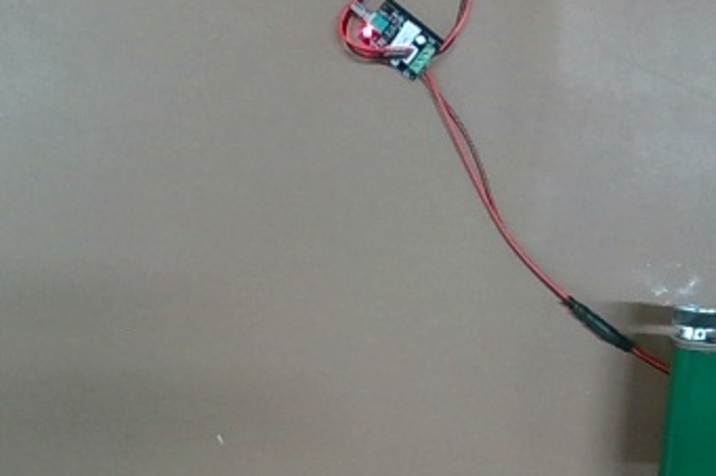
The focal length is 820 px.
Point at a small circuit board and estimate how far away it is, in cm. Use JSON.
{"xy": [391, 24], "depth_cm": 55.4}
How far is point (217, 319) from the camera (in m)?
0.57
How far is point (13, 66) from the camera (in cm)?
55.3
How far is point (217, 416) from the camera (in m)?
0.58
